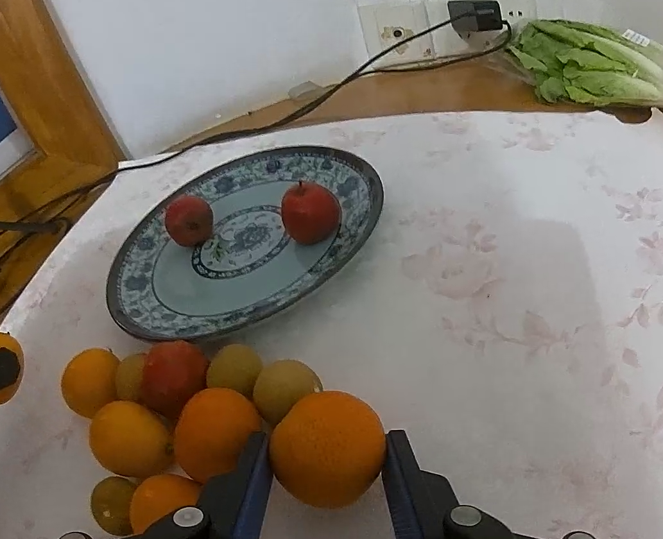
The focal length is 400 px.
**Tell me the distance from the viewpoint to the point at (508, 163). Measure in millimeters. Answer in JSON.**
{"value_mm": 244}

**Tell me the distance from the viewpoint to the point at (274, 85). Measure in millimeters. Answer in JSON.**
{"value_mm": 458}

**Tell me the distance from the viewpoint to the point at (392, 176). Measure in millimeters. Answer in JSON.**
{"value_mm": 260}

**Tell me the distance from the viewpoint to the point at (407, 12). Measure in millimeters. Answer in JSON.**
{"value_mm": 423}

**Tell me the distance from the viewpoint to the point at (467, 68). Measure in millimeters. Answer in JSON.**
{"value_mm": 420}

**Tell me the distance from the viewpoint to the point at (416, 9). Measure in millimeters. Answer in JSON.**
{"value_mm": 422}

